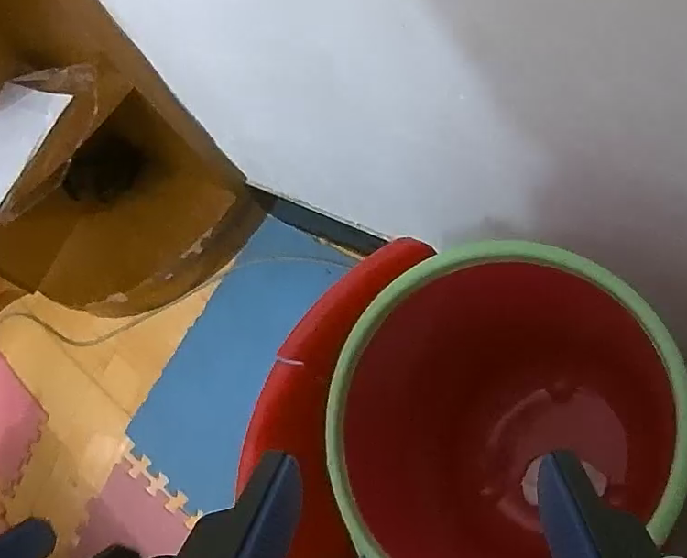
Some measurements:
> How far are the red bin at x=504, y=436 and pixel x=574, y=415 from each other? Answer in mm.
About 76 millimetres.
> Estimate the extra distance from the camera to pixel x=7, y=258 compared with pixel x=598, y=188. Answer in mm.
About 646 millimetres.
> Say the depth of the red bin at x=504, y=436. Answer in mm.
About 545 millimetres.
